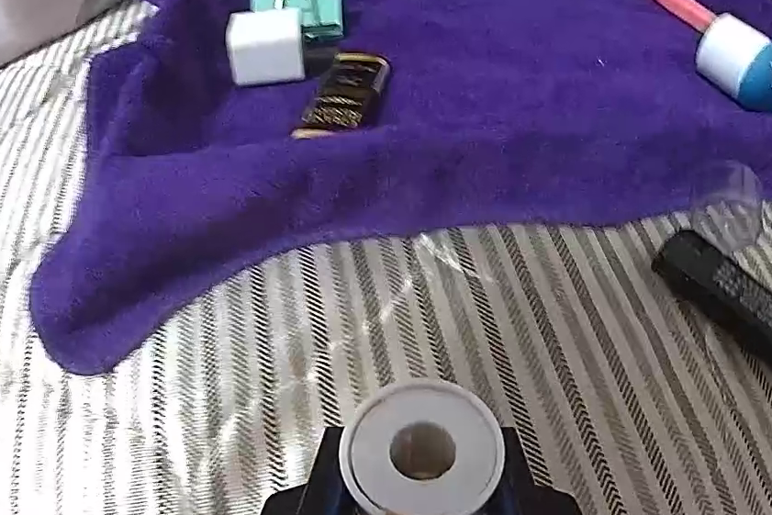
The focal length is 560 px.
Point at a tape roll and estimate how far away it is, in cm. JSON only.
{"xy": [425, 448], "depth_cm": 10.2}
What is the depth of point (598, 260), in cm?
17.4
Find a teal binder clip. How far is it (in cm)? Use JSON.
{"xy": [318, 5], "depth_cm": 23.2}
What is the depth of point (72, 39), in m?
0.26
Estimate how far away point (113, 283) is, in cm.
13.9
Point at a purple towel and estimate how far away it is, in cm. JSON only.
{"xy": [547, 92], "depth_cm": 22.0}
